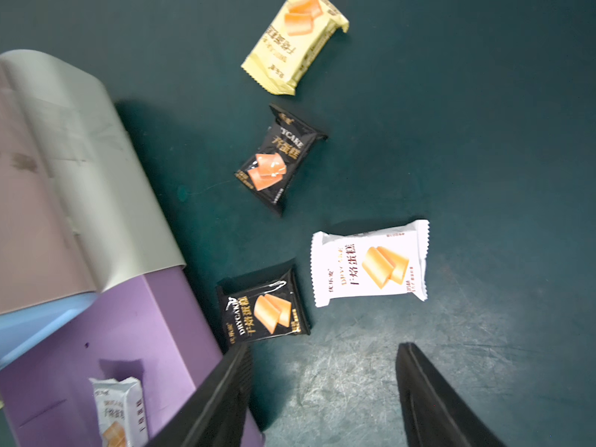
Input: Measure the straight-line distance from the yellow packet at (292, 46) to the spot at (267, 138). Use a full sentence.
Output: Measured point to point, the yellow packet at (292, 46) and the spot at (267, 138) are 70 millimetres apart.
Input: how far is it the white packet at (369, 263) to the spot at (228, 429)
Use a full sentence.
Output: The vector from the white packet at (369, 263) to the spot at (228, 429) has a length of 136 millimetres.
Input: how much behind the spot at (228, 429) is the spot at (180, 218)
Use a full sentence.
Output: Along the depth axis, the spot at (180, 218) lies beyond the spot at (228, 429) by 170 millimetres.
